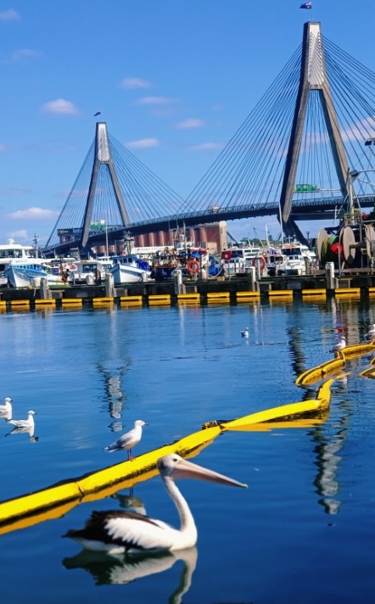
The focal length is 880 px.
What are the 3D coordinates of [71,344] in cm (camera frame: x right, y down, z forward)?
(-508, 188, 3854)

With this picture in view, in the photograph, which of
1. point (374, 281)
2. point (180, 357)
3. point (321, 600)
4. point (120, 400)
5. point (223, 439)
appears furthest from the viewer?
point (374, 281)

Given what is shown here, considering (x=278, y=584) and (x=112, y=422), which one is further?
(x=112, y=422)

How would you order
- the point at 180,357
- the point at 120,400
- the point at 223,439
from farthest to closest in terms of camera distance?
1. the point at 180,357
2. the point at 120,400
3. the point at 223,439

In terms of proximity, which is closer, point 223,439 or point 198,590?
point 198,590

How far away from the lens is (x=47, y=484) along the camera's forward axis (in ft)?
45.6

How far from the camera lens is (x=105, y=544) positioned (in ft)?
32.9

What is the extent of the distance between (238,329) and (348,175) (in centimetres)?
3503

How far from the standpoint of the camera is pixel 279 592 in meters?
9.23

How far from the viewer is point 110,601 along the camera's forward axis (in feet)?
30.3

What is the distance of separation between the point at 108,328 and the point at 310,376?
77.9 feet

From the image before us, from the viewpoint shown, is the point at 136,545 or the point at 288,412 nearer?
the point at 136,545

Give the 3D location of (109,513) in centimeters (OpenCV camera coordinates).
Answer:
(-88, 238, 986)

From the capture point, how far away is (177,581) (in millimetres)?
9596

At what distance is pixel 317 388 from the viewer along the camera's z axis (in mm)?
22495

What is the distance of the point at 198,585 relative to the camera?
946 centimetres

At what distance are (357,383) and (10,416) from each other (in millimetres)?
8804

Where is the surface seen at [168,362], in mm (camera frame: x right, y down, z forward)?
(-658, 2093, 30266)

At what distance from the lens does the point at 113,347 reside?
3666 centimetres

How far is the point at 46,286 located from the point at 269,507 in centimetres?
6184

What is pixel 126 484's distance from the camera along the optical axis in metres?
13.4

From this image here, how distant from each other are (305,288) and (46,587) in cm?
5420

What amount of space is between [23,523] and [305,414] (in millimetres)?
8066
